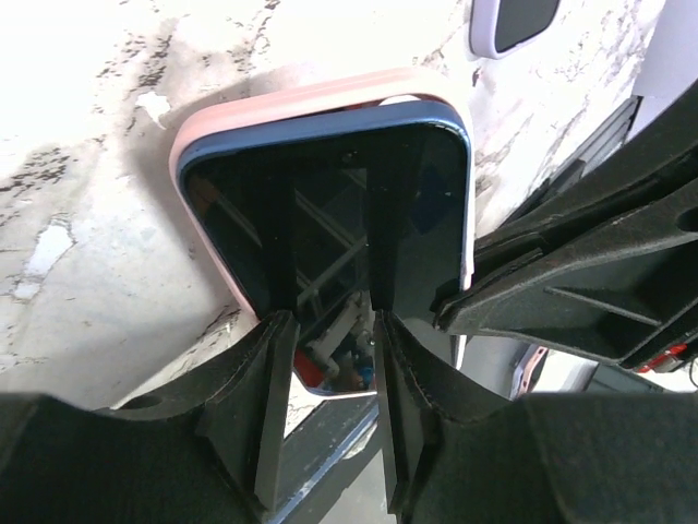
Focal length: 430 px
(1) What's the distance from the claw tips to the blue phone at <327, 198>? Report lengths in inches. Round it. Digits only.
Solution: 2
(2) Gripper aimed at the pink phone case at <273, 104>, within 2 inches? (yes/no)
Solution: No.
